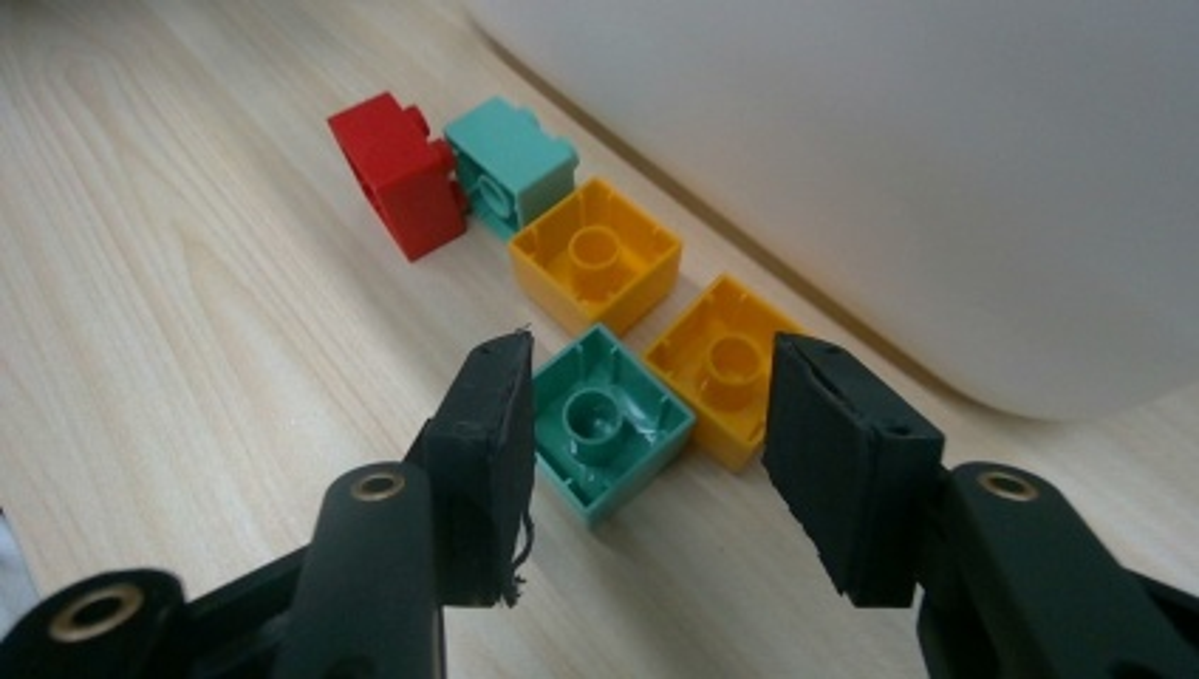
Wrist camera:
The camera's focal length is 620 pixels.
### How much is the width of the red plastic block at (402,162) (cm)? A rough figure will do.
approximately 2 cm

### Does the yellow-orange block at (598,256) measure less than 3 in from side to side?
yep

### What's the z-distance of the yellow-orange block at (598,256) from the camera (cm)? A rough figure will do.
approximately 16 cm

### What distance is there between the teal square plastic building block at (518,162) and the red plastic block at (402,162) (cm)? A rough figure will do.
approximately 3 cm

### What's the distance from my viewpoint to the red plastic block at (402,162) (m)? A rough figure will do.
approximately 0.16 m

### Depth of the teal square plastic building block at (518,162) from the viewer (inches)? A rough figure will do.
approximately 6 in

